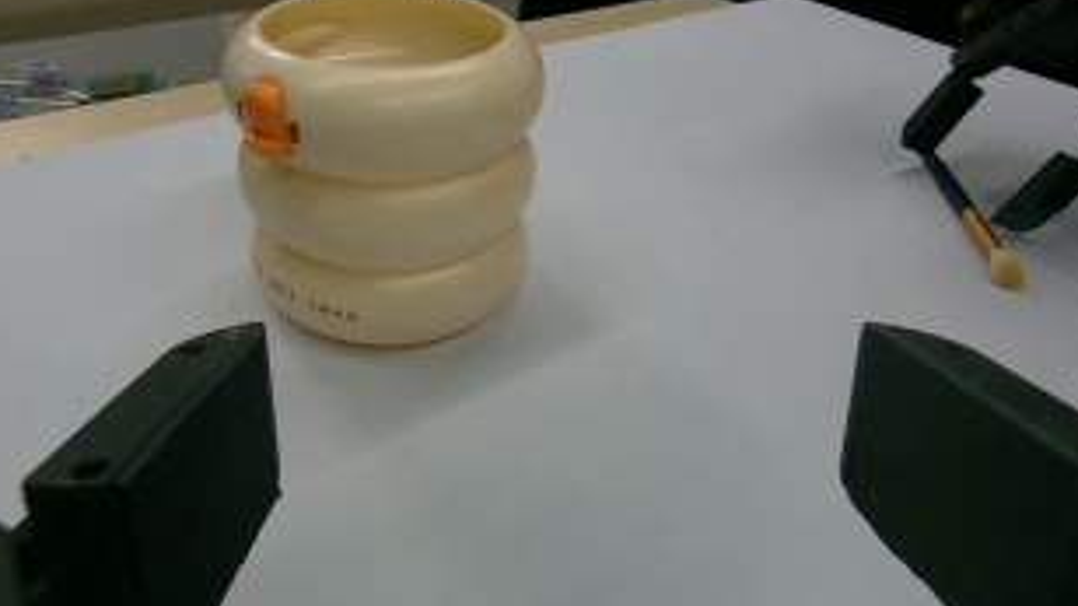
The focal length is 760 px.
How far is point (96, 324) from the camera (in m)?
0.27
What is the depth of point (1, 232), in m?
0.31
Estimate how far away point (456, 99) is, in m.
0.21
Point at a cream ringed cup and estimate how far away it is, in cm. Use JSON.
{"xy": [379, 159], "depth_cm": 21.8}
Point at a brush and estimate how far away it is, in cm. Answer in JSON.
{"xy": [971, 225], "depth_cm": 35.2}
